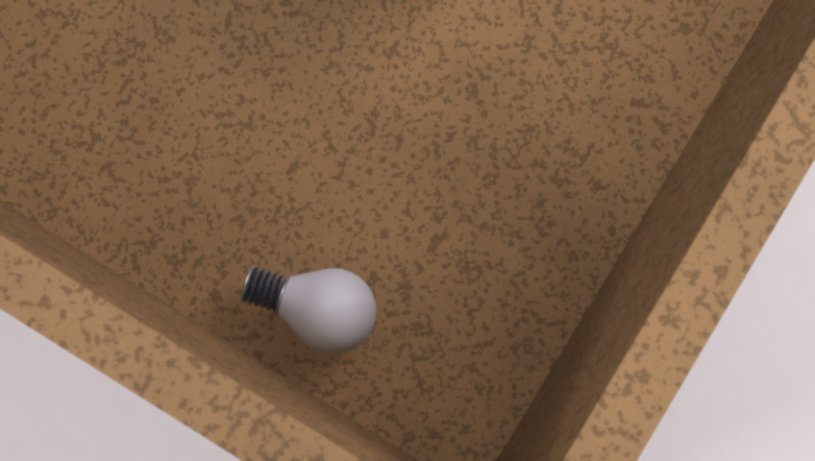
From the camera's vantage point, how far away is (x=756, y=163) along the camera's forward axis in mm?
280

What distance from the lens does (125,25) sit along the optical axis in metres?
0.401

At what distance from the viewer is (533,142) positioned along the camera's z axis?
398 mm

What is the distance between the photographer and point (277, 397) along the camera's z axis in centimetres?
30.0

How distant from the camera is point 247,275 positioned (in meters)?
0.375

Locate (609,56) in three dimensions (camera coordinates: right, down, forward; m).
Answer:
(0.064, -0.055, 0.401)

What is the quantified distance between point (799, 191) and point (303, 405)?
177mm

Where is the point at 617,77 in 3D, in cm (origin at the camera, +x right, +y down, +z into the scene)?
(6.6, -4.8, 40.1)

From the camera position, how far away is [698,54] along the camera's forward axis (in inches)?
15.81

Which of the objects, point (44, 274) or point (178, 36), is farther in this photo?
point (178, 36)

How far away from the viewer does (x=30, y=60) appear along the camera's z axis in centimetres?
40.0

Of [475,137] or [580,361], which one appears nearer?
[580,361]

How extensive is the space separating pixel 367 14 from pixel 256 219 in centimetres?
7.3

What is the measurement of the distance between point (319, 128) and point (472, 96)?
0.049 metres

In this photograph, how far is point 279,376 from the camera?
0.374 metres

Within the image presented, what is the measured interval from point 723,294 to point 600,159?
0.416ft

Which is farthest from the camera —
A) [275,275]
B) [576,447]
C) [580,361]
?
[275,275]
